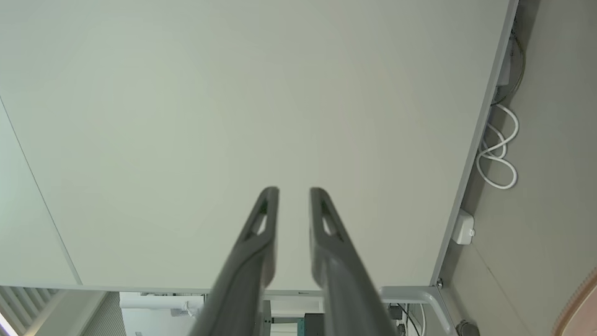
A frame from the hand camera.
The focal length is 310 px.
Depth to the point at <201, 154>, please. (in centimetres) A rough figure will do. Answer in JSON.
Answer:
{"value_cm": 77}
in the picture how much farther away the point at <25, 224> is than the point at <77, 145>
(in centimetres) A rough figure will do. Answer in JSON.
Answer:
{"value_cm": 12}
Which of the point at <483, 143> and the point at <290, 87> is the camera farther from? Answer in JSON.
Answer:
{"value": "point at <483, 143>"}
camera to the point at <222, 166> distance pls
(in centimetres) A rough figure will do. Answer in JSON.
Answer:
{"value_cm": 78}
I need to know: is the point at <107, 8> over 30 cm from the camera? Answer in JSON.
Answer:
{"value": true}
